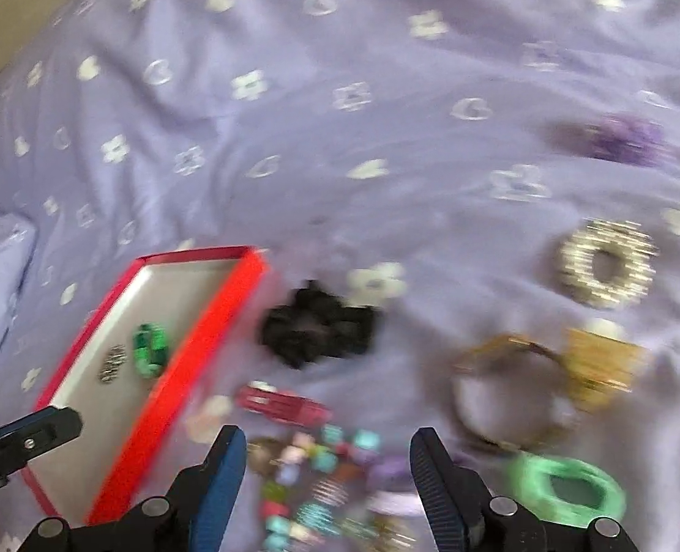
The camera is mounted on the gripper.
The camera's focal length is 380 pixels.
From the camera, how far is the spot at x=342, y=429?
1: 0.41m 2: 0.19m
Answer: 2
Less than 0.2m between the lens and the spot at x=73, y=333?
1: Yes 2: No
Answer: 2
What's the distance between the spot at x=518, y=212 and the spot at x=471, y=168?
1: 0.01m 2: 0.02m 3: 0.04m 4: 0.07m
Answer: 4
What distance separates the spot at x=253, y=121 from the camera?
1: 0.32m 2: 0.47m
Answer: 2
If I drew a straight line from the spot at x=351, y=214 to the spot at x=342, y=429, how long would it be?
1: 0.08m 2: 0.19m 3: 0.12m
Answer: 2
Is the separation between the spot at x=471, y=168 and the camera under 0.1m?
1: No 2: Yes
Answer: 1
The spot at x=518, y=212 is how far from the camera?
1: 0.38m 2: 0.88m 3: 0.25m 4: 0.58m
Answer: 3
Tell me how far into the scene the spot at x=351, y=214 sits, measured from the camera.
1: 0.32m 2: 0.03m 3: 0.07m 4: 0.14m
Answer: 1
